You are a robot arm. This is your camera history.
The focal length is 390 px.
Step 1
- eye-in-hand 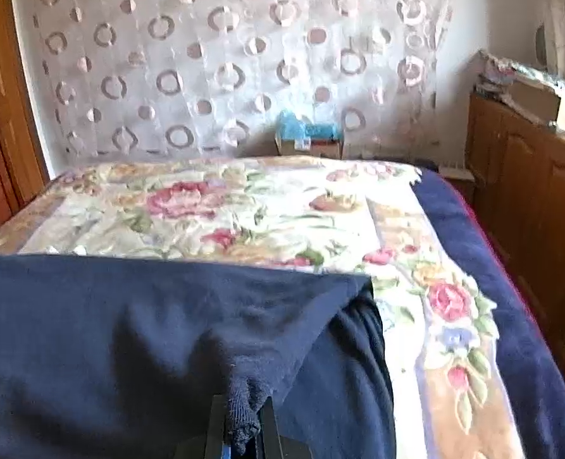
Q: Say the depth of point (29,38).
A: Approximately 5.5 feet
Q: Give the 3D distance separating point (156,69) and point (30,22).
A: Approximately 2.7 feet
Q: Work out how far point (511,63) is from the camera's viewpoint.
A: Approximately 5.1 feet
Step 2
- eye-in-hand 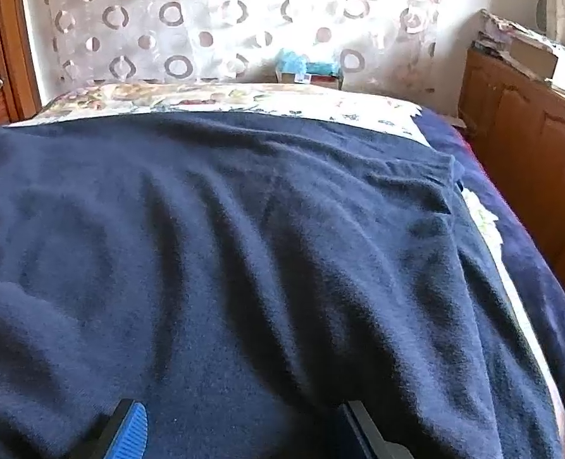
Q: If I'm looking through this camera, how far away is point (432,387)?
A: Approximately 0.4 feet
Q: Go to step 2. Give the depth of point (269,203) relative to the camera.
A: Approximately 0.6 feet
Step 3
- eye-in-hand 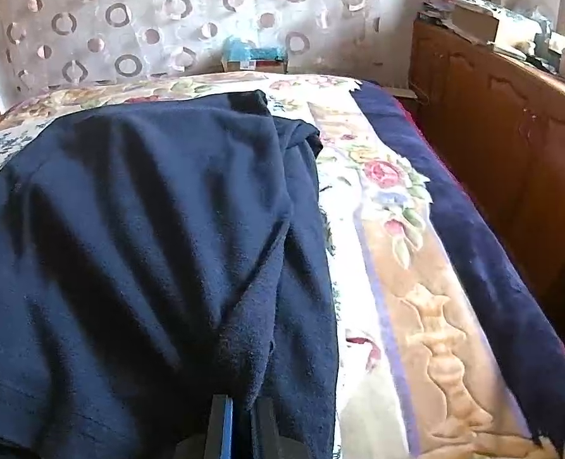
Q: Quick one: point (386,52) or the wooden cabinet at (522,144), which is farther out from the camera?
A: Point (386,52)
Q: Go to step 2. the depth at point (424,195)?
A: Approximately 0.7 feet
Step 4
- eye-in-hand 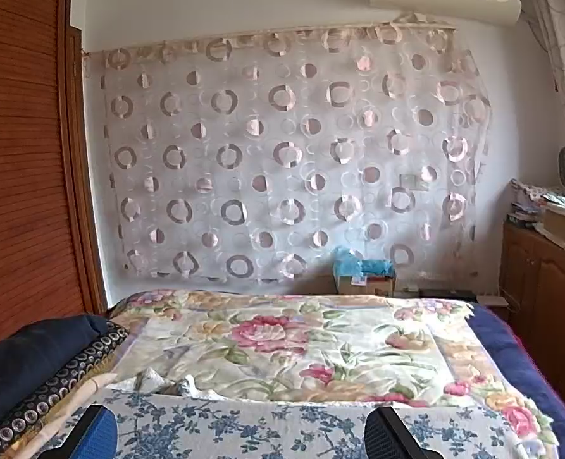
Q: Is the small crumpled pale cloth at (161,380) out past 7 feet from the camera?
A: No
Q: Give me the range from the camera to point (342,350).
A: Approximately 3.7 feet
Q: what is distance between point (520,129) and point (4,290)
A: Approximately 8.2 feet
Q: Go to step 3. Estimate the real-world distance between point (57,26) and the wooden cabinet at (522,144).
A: Approximately 7.3 feet
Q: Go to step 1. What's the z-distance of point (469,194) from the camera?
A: Approximately 6.2 feet
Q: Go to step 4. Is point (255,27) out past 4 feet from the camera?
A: Yes
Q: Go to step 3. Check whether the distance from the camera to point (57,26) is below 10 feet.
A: Yes
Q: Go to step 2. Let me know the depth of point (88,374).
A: Approximately 0.4 feet
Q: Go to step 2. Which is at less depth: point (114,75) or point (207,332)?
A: Point (207,332)
